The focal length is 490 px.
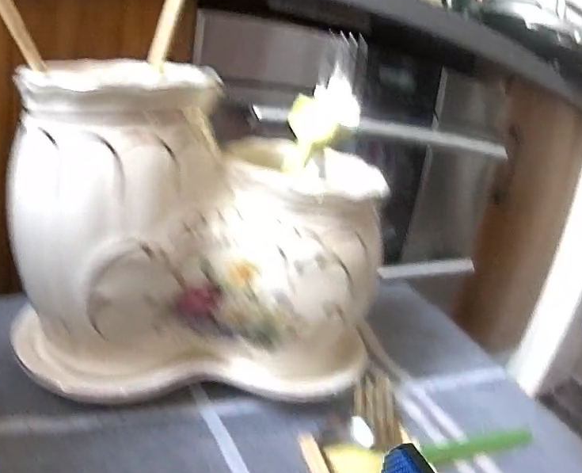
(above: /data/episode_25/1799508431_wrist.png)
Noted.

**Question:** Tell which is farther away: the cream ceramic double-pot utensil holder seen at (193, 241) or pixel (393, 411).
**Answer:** Pixel (393, 411) is the more distant one.

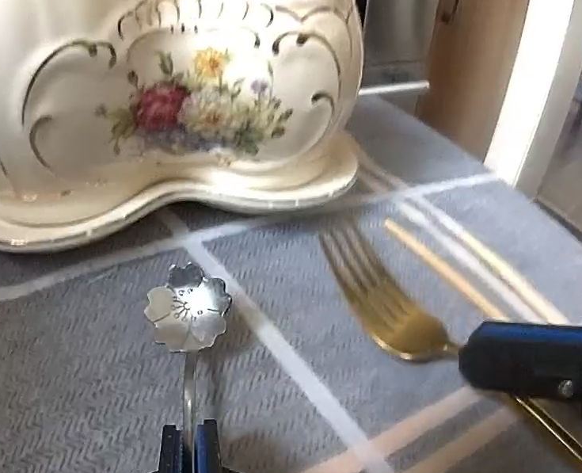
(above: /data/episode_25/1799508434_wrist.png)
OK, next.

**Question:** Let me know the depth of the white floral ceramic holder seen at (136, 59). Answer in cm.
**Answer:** Depth: 14.3 centimeters.

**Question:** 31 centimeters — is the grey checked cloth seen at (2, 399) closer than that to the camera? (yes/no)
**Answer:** Yes.

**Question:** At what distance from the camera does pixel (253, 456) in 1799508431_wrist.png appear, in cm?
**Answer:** It's about 20.5 centimeters away.

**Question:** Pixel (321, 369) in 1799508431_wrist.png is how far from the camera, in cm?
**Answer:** It's about 23.5 centimeters away.

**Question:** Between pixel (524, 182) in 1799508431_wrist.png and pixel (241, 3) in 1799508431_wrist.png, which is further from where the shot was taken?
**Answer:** Pixel (524, 182) in 1799508431_wrist.png is further away.

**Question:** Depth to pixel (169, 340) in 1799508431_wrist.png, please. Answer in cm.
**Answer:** Estimated at 20.8 centimeters.

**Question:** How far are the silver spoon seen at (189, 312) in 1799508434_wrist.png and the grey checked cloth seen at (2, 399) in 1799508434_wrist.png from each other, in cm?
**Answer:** Around 6.7 centimeters, point to point.

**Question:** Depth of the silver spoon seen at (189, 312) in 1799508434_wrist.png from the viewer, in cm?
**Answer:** Somewhere near 14.6 centimeters.

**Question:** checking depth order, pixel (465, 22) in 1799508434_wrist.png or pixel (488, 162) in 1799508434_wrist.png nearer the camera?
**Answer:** Pixel (465, 22) in 1799508434_wrist.png is closer.

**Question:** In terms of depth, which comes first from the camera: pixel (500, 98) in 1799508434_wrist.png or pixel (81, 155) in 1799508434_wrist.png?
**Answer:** Pixel (81, 155) in 1799508434_wrist.png is in front.

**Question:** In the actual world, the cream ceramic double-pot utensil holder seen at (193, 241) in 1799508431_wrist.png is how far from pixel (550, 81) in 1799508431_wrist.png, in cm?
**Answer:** It comes to 90.3 centimeters.

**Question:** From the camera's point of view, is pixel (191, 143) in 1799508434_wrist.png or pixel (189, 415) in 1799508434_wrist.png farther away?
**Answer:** I think pixel (191, 143) in 1799508434_wrist.png.

